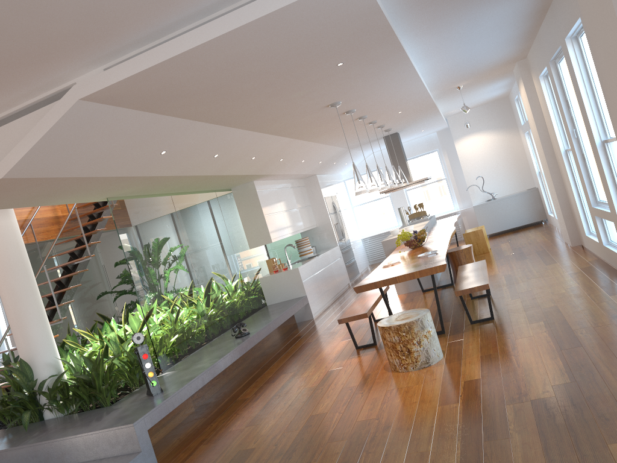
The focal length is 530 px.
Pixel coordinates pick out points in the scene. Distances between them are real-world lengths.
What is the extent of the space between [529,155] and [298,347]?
267 inches

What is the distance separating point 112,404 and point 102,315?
9.86ft

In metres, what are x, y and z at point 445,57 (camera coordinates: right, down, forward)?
(1.51, -1.91, 5.87)

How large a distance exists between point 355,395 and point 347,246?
22.6 ft

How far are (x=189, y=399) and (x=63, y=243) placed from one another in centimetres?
372

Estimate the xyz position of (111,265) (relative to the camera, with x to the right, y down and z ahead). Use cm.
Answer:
(-329, 57, 893)

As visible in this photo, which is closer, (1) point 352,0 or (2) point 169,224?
(1) point 352,0

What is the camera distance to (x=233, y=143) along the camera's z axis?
5701mm

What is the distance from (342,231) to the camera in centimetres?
1087

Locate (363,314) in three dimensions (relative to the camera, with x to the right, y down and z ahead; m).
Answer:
(0.55, 0.83, 5.33)

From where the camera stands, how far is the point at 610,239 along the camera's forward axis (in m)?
5.89

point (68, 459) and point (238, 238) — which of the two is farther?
point (238, 238)

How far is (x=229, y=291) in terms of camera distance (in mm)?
7316

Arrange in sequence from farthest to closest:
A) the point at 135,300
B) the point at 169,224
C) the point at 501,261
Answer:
the point at 135,300
the point at 501,261
the point at 169,224

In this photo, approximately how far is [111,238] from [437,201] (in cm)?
721

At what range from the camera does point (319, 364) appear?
214 inches

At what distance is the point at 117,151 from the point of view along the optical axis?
4.14 m

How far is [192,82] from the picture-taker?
3.53m

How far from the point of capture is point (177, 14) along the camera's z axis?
9.56 ft

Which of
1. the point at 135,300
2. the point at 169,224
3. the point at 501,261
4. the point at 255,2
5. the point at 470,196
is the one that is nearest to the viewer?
the point at 255,2

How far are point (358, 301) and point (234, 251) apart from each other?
7.87 feet

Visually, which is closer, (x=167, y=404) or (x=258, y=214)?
(x=167, y=404)

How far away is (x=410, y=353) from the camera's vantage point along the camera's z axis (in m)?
4.36
